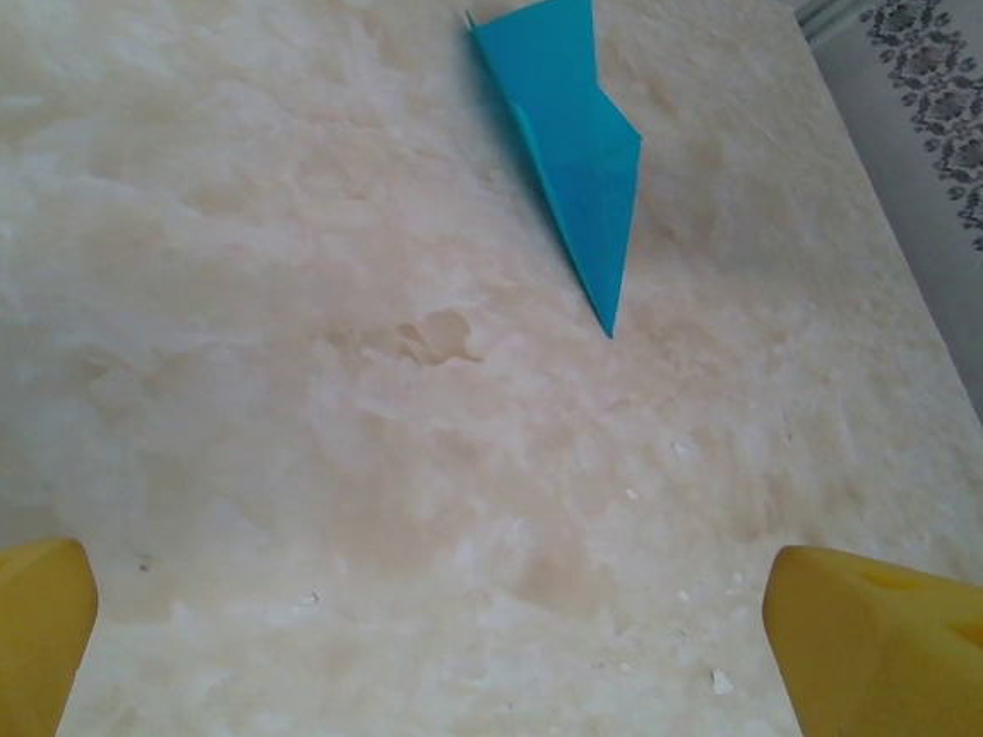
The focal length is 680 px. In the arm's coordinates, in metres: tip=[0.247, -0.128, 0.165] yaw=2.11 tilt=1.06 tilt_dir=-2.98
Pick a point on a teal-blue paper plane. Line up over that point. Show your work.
Teal-blue paper plane: pixel (540, 47)
Spot straight below the gripper: (159, 636)
Error right in the image ≈ 0.140 m
Error up in the image ≈ 0.306 m
Image right, in the arm's axes = (cos(yaw), sin(yaw)) = (cos(2.11), sin(2.11)) = (-0.513, 0.858)
Image up, in the arm's axes = (-sin(yaw), cos(yaw)) = (-0.858, -0.513)
Move = error right × image right + error up × image up = 0.140 × (-0.513, 0.858) + 0.306 × (-0.858, -0.513) = (-0.334, -0.037) m
Target = tip + move = (0.247, -0.128) + (-0.334, -0.037) = (-0.087, -0.165) m
Distance to move = √((-0.334)² + (-0.037)²) = 0.336 m
Already lined up (within 0.02 m)? 0.336 ≥ 0.02, so no
